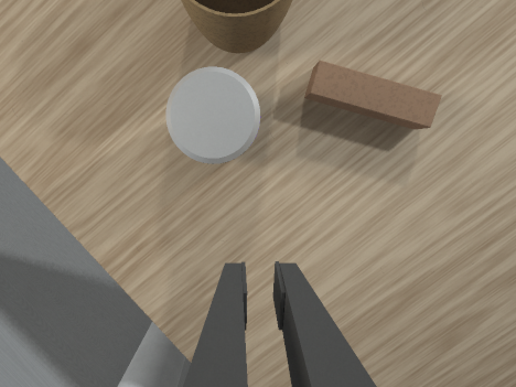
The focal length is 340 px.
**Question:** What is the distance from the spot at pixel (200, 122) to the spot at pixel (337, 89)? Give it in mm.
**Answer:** approximately 152 mm

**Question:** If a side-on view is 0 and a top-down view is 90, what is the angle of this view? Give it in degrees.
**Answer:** approximately 82°

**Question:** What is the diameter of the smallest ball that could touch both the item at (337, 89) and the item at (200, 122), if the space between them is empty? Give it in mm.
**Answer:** approximately 54 mm

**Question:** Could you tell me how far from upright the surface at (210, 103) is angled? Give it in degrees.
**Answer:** approximately 90°

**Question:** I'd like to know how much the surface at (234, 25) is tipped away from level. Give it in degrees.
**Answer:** approximately 90°

